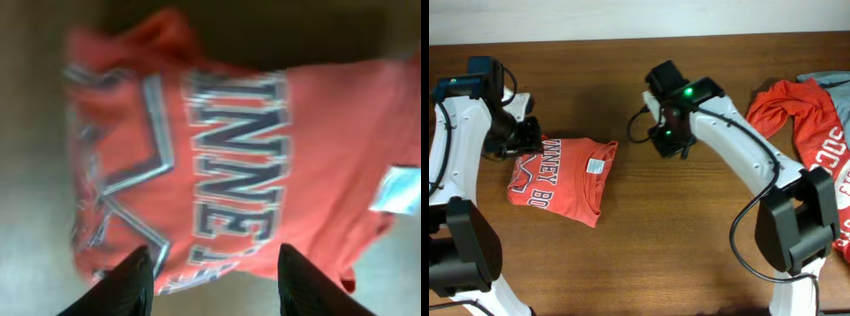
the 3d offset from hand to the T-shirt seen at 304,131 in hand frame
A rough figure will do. right 2 inches, up 1 inch, forward 2 inches
